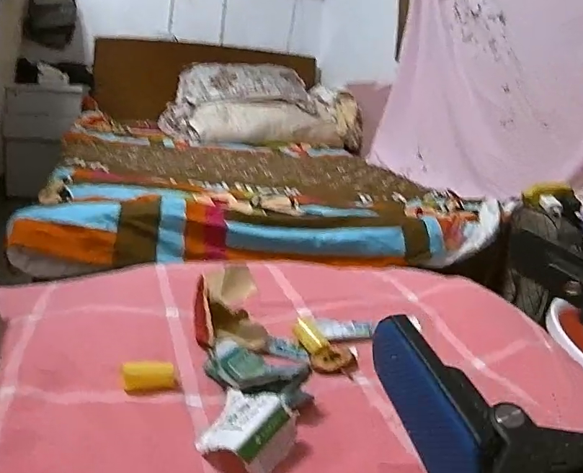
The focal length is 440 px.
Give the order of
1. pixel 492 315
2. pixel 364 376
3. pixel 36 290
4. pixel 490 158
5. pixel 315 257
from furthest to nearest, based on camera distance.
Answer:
pixel 490 158, pixel 315 257, pixel 492 315, pixel 36 290, pixel 364 376

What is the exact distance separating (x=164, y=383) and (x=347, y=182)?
4.569 feet

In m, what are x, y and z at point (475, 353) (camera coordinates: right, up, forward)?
(0.149, -0.092, 0.319)

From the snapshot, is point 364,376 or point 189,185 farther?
point 189,185

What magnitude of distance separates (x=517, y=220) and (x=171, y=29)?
2.28m

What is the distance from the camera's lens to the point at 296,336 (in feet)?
1.01

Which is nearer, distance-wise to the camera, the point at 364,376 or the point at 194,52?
the point at 364,376

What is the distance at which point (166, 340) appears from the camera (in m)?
0.28

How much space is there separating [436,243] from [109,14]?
233.9 cm

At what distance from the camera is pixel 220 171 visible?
4.904ft

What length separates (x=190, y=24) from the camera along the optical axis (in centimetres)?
248.1

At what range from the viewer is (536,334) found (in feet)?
1.16

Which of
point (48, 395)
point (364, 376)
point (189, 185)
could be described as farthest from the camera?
point (189, 185)

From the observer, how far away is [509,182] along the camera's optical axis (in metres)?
1.48

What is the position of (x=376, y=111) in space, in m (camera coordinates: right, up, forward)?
(0.476, 0.652, 2.291)

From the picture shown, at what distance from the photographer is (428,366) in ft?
0.31

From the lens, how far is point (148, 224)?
0.72 m

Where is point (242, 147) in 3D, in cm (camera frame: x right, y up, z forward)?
(-22.9, 42.6, 208.0)

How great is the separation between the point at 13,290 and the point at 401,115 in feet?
6.30

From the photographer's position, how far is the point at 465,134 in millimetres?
1662

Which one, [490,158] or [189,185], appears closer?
[189,185]

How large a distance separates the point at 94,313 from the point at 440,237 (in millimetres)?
843

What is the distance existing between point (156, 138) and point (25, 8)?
1.18 meters
